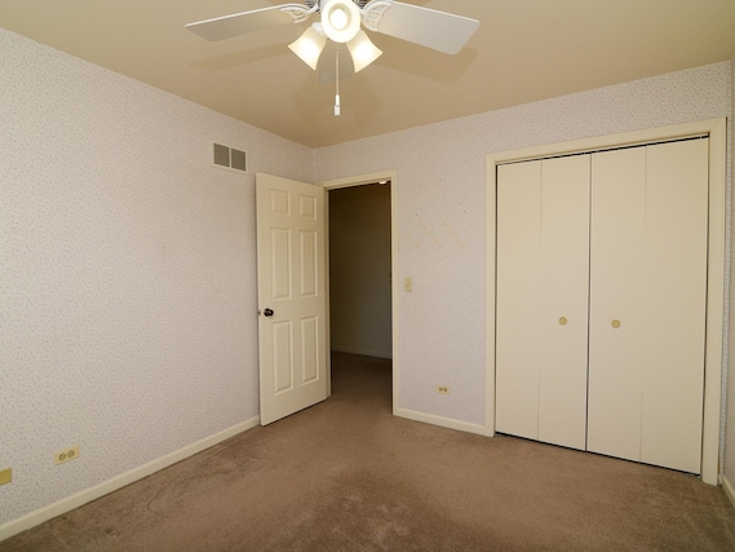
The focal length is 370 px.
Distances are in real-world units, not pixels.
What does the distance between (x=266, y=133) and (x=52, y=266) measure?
1885 mm

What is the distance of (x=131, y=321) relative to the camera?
2308 millimetres

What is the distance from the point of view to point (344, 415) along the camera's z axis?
10.8 ft

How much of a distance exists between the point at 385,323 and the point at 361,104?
345cm

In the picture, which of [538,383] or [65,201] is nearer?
[65,201]

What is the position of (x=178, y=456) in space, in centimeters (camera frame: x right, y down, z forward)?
(-129, 124, 255)

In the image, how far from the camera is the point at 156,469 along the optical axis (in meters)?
2.41

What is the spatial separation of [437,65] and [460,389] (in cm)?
232

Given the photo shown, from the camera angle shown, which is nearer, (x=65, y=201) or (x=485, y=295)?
(x=65, y=201)

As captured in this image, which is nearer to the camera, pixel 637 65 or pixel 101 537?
pixel 101 537

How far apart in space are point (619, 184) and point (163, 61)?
2898 mm

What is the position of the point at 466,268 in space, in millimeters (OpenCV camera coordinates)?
(787, -61, 2940)

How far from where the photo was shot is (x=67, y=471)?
6.67 feet

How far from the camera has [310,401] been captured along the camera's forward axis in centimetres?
350

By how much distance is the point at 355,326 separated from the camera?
5.82m

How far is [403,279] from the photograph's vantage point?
10.6 feet

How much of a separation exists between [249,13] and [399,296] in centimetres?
242

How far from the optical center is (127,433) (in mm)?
2282

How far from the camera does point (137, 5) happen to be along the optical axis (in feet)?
5.41

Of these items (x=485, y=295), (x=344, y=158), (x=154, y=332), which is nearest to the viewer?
(x=154, y=332)

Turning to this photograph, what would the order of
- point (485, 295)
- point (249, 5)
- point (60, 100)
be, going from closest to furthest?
point (249, 5) → point (60, 100) → point (485, 295)

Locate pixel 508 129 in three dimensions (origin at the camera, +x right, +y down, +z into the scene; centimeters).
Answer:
(105, -109, 278)

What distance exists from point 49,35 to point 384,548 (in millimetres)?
2988
